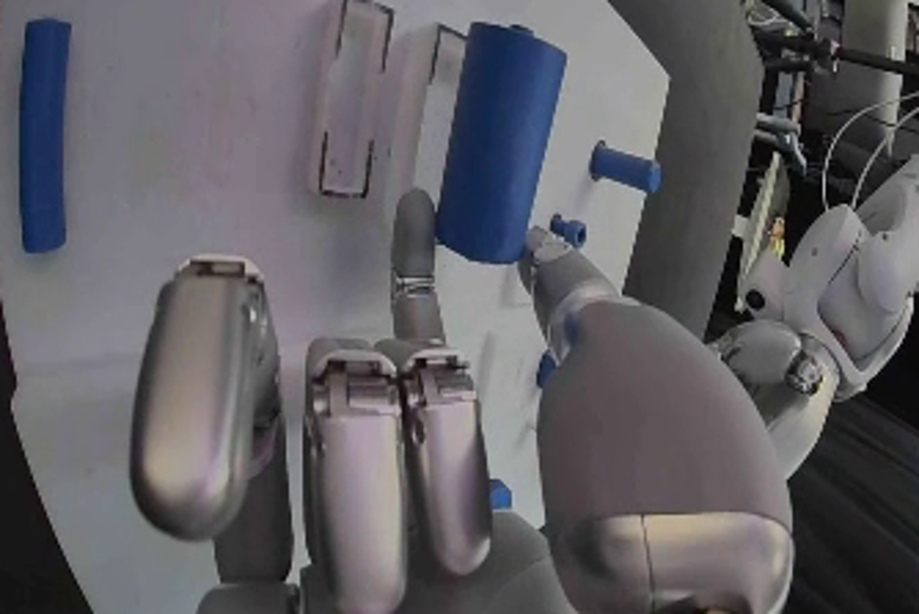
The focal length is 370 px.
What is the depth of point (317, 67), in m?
0.112
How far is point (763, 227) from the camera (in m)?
1.100
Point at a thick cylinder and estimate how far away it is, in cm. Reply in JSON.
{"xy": [510, 89], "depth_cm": 10.3}
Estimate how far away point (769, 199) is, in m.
1.086
